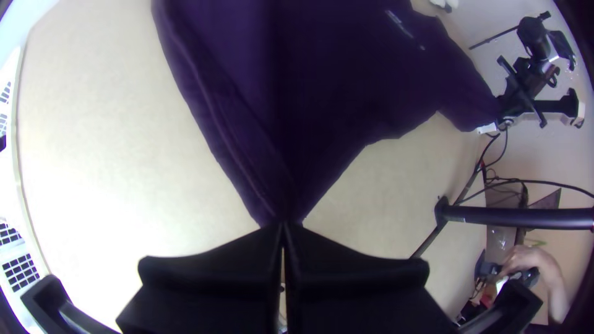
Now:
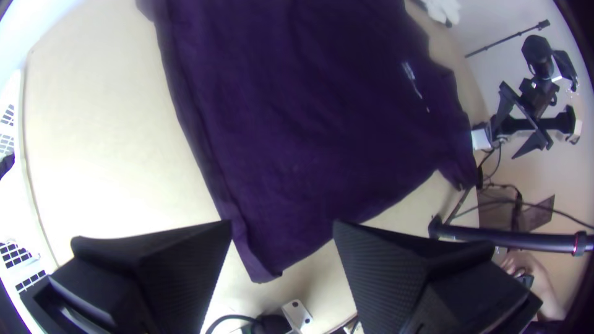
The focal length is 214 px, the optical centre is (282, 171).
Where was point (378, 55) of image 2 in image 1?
[373, 25]
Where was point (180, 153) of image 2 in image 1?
[158, 107]
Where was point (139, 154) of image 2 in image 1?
[118, 110]
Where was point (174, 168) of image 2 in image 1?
[150, 122]
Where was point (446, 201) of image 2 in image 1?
[452, 182]
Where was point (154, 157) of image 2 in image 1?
[132, 111]
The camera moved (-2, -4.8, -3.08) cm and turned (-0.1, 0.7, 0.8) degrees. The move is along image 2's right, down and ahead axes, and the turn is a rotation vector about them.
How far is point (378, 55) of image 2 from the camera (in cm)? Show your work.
Same point in image 1: (373, 25)
Lens distortion: too large to triangulate
Depth by eye ≈ 31.0 cm
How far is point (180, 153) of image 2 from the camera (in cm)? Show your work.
Same point in image 1: (158, 107)
Lens distortion: too large to triangulate
Depth by eye ≈ 22.6 cm
